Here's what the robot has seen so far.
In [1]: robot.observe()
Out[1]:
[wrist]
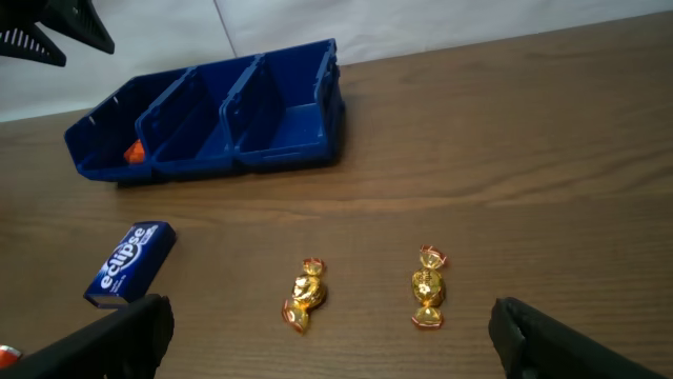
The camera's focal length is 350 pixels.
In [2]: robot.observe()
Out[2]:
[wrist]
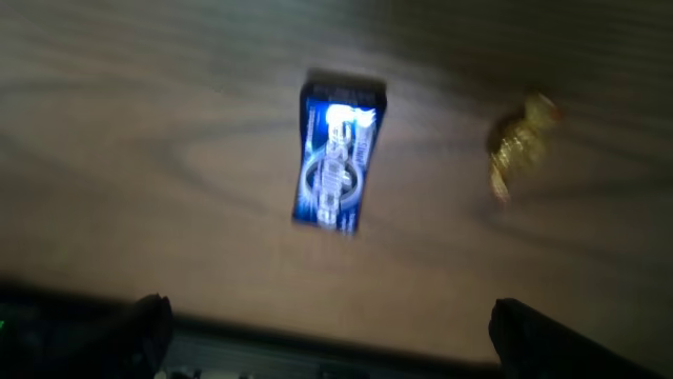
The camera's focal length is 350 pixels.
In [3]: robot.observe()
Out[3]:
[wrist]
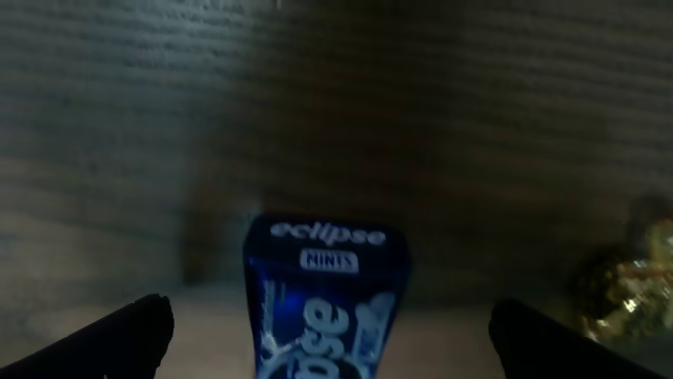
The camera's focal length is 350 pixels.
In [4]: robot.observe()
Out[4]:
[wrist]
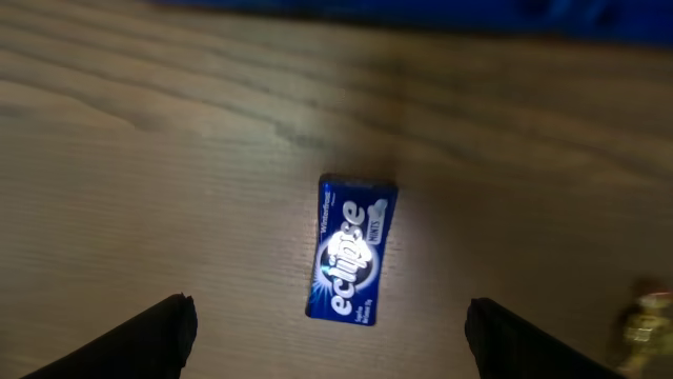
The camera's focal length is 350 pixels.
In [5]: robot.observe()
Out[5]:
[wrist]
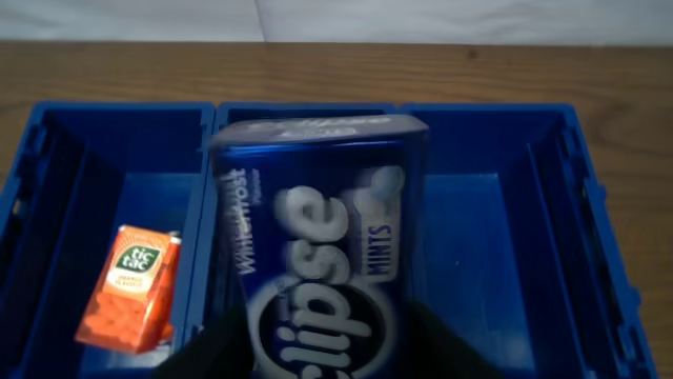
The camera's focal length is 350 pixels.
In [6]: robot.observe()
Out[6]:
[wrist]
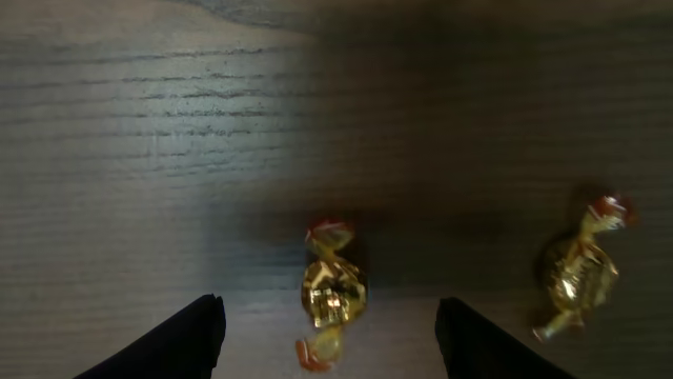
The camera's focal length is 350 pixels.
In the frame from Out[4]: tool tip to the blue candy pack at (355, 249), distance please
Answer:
Approximately 2.8 in.
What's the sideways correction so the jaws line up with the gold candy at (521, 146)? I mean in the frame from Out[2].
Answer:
Right: 3.6 in.
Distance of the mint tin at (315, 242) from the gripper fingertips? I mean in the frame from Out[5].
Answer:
Approximately 1.4 in.
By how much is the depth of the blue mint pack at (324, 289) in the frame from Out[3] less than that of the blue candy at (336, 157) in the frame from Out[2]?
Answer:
3.6 in.
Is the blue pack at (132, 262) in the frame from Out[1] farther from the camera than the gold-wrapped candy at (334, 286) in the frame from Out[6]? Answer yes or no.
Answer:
Yes.
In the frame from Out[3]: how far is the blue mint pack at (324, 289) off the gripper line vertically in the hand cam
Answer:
Up: 0.8 in.
